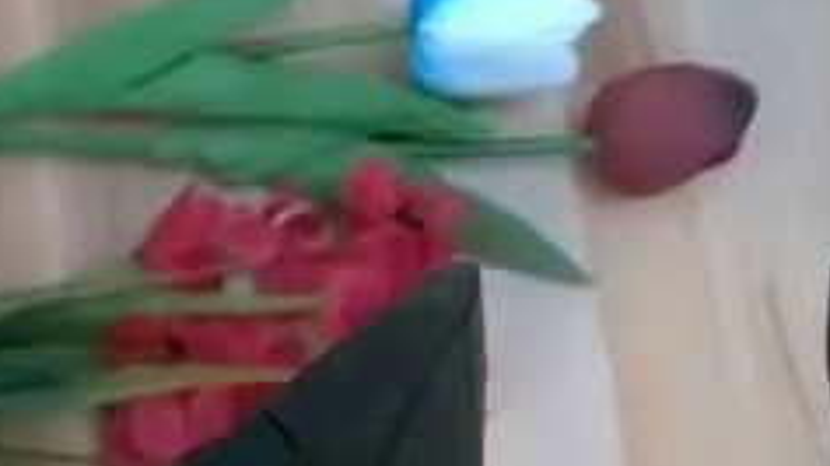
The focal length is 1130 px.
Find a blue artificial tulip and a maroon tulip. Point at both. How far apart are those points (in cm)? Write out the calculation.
Blue artificial tulip: pixel (502, 22), depth ≈ 27.5 cm
Maroon tulip: pixel (670, 113), depth ≈ 29.7 cm
Offset across the image ≈ 4.8 cm
Depth offset = 29.7 - 27.5 = 2.2 cm
Total distance = sqrt(offset across the image^2 + depth offset^2) = sqrt(4.8^2 + 2.2^2) = 5.3 cm
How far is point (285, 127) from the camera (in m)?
0.276
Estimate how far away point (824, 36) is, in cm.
34.8
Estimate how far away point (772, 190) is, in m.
0.333
